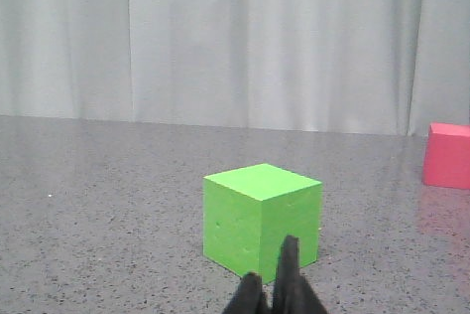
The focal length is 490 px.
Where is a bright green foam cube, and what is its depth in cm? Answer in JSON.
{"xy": [257, 205], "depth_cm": 30.4}
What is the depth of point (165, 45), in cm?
74.6
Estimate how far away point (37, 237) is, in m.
0.38
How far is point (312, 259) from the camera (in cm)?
35.6
